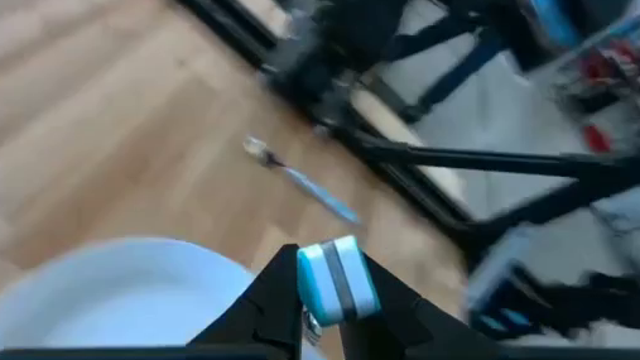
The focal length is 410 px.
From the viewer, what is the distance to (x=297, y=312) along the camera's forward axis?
0.07 metres

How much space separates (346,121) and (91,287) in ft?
1.36

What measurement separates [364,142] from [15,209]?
0.45m

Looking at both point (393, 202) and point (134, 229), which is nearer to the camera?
point (134, 229)

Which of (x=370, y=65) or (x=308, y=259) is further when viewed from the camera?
(x=370, y=65)

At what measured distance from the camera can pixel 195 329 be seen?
323mm

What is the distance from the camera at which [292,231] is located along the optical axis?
17.91 inches

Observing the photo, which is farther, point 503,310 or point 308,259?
point 503,310

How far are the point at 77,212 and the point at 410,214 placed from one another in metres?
0.48

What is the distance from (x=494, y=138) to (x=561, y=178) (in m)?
2.88

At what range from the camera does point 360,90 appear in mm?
727

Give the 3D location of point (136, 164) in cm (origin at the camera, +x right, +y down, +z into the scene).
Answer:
(-16.8, -1.4, 36.3)

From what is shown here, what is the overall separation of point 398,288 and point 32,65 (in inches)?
15.48

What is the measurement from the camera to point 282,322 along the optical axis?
0.06 metres

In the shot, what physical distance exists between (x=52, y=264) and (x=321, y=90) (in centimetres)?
39.6

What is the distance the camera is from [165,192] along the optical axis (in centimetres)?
37.0

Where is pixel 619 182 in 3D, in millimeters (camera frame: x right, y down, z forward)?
(392, 4, 563)

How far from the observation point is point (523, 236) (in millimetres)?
639

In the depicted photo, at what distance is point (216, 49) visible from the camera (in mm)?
527

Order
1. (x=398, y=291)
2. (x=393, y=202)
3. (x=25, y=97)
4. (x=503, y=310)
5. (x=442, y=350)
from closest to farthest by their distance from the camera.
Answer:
(x=442, y=350)
(x=398, y=291)
(x=25, y=97)
(x=393, y=202)
(x=503, y=310)

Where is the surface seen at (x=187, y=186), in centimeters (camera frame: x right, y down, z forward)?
(-12.9, 0.6, 39.0)

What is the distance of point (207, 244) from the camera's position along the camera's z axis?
37.2 cm

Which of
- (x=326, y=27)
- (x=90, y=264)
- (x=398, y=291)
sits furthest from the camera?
(x=326, y=27)
